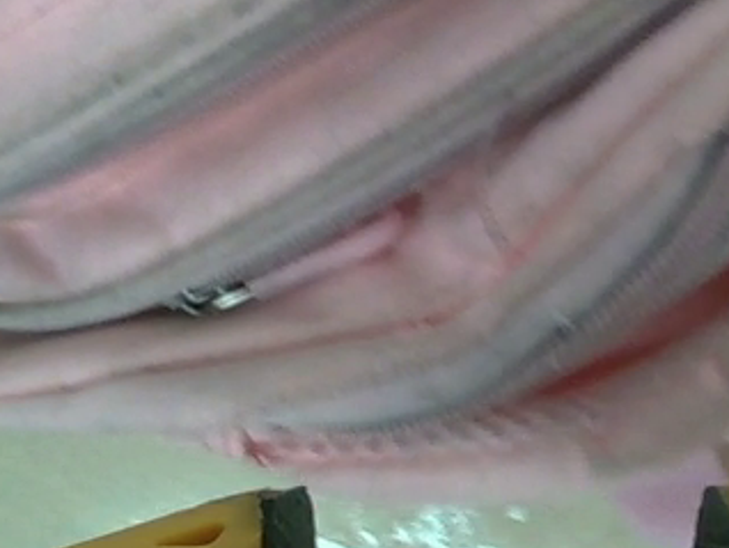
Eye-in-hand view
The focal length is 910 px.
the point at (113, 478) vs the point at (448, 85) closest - the point at (448, 85)
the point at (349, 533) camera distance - 8.4 inches
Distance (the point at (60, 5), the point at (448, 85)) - 2.6 inches
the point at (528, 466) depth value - 5.4 inches
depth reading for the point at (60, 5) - 6.0 inches
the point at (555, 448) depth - 5.3 inches
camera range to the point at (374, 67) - 5.6 inches
